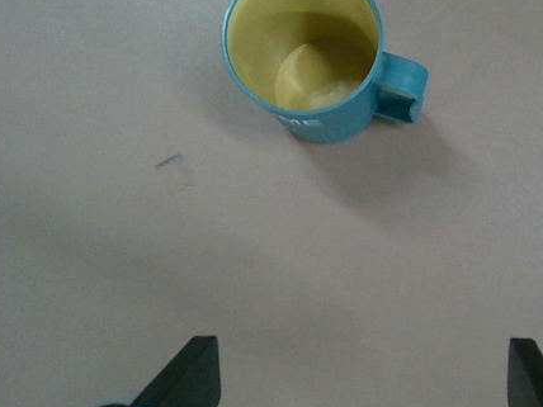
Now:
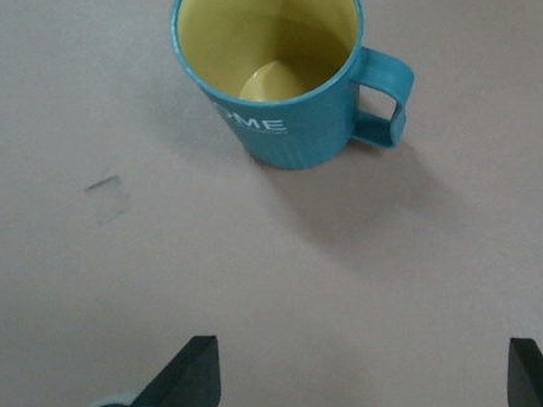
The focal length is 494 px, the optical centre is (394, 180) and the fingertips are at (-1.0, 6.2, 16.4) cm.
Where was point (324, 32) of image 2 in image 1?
[347, 22]
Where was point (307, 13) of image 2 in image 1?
[332, 9]
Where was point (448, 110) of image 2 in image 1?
[461, 84]
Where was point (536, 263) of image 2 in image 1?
[536, 217]
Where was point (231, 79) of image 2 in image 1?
[268, 70]
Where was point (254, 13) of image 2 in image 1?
[286, 12]
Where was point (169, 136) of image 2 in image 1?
[219, 116]
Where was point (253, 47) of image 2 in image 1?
[285, 38]
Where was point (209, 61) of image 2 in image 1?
[250, 62]
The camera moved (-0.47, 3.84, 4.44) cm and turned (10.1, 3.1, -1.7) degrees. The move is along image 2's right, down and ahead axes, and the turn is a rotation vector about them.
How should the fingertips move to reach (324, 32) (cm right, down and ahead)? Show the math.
Same point in image 1: (347, 22)
Lens distortion: small
With the camera's turn undone = (347, 22) rotated by (-10.1, -3.1, 1.7) degrees = (326, 111)
Disparity in y = 111 - 32 = 79 px
Pixels from centre = 111 - 180 = -69 px
Depth = (focal length * move down - pixels from centre * move ahead) / disparity = (494 * 3.84 - (-69) * 4.44) / 79 = (1896.96 - (-306.36)) / 79 = 2203.32 / 79 = 27.9 cm
Right of the camera = (x - centre x) * depth / focal length = (324 - 394) * 27.9 / 494 = -4.0 cm
Down from the camera = (y - centre y) * depth / focal length = (32 - 180) * 27.9 / 494 = -8.4 cm
Offset = (right, down, depth) - fingertips = (-4.0, -8.4, 27.9) - (-1.0, 6.2, 16.4) = (-3.0, -14.6, 11.5) cm
Would the fingertips close on that exact spot? no
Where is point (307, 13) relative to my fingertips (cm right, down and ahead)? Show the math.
Same point in image 1: (332, 9)
Lens distortion: small
With the camera's turn undone = (332, 9) rotated by (-10.1, -3.1, 1.7) degrees = (312, 99)
Disparity in y = 99 - 13 = 86 px
Pixels from centre = 99 - 180 = -81 px
Depth = (focal length * move down - pixels from centre * move ahead) / disparity = (494 * 3.84 - (-81) * 4.44) / 86 = (1896.96 - (-359.64)) / 86 = 2256.6 / 86 = 26.2 cm
Right of the camera = (x - centre x) * depth / focal length = (307 - 394) * 26.2 / 494 = -4.6 cm
Down from the camera = (y - centre y) * depth / focal length = (13 - 180) * 26.2 / 494 = -8.9 cm
Offset = (right, down, depth) - fingertips = (-4.6, -8.9, 26.2) - (-1.0, 6.2, 16.4) = (-3.6, -15.1, 9.8) cm
Would the fingertips close on that exact spot? no
